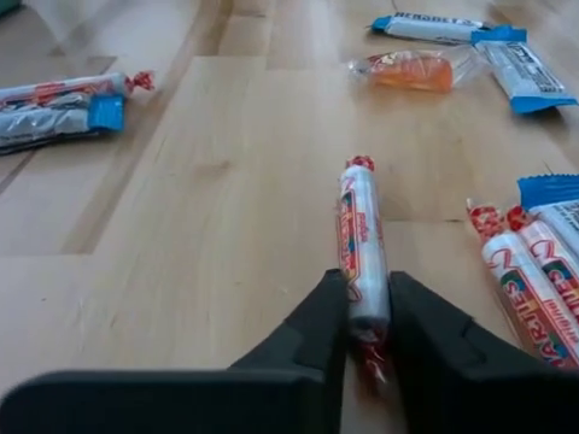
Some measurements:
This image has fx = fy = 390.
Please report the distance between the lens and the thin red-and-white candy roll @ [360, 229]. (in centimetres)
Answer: 11.3 cm.
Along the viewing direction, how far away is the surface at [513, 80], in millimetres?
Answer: 186 mm.
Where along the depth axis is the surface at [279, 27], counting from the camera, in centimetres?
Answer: 27.0 cm.
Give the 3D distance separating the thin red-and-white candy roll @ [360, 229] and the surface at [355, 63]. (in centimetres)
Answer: 14.1 cm.
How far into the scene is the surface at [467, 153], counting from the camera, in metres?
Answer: 0.157 m.
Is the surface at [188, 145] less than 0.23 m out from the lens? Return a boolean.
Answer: True
